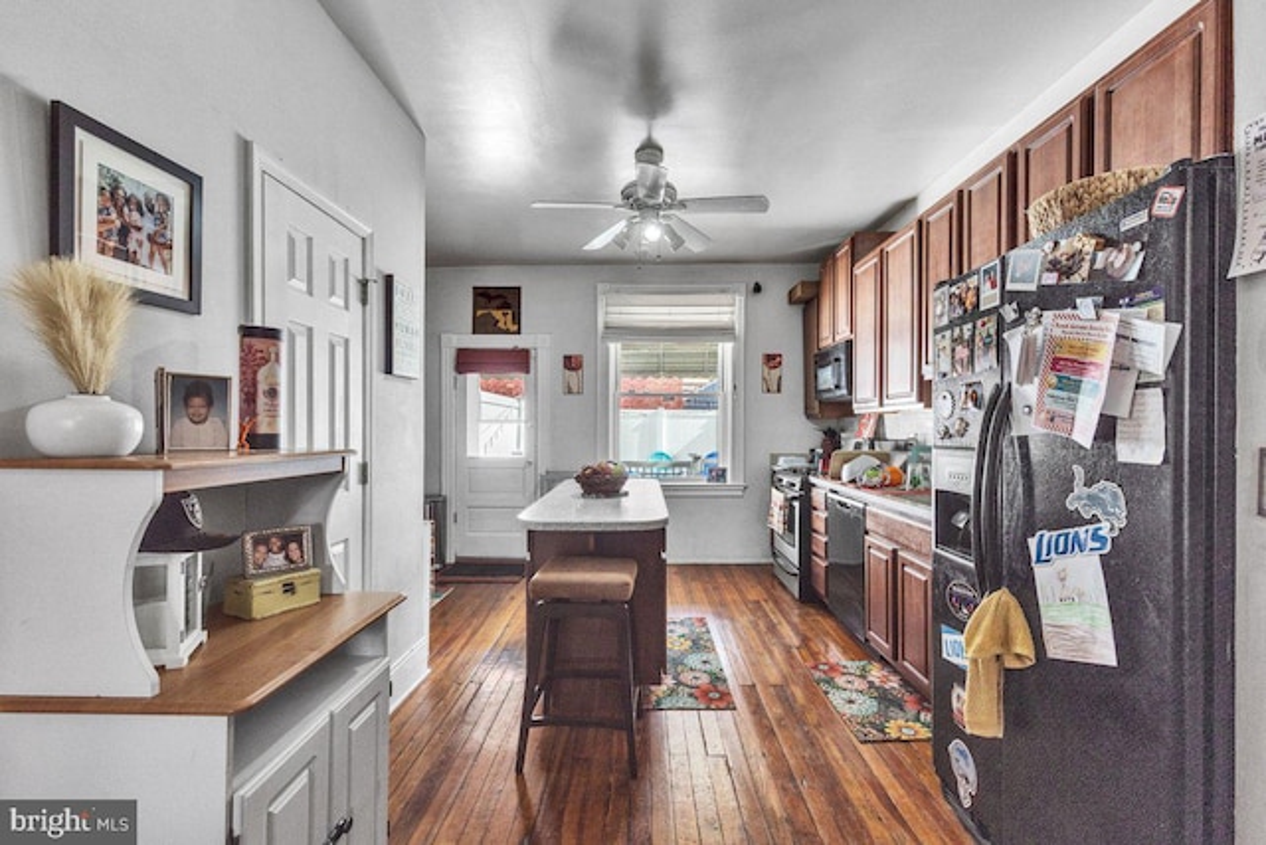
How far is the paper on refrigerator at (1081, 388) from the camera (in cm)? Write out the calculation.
Edges: (1104, 313), (1083, 447)
Actual size ≈ 31.8 cm
Size in pixels = √((1104 - 1083)² + (447 - 313)²) = 136 px
Focal length ≈ 620 px
Distance from the camera = focal length · actual size / size in pixels = 620 · 31.8 / 136 = 145.0 cm
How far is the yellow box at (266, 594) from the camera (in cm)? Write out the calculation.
Edges: (222, 602), (320, 589)
Actual size ≈ 23.3 cm
Size in pixels = √((320 - 222)² + (602 - 589)²) = 99 px
Distance from the camera = focal length · actual size / size in pixels = 620 · 23.3 / 99 = 145.9 cm
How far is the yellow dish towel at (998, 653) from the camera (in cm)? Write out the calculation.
Edges: (999, 588), (999, 738)
Actual size ≈ 40.1 cm
Size in pixels = 738 - 588 = 150 px
Distance from the camera = focal length · actual size / size in pixels = 620 · 40.1 / 150 = 165.7 cm
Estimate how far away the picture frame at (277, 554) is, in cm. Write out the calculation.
Edges: (242, 555), (312, 546)
Actual size ≈ 17.4 cm
Size in pixels = √((312 - 242)² + (555 - 546)²) = 71 px
Distance from the camera = focal length · actual size / size in pixels = 620 · 17.4 / 71 = 151.9 cm
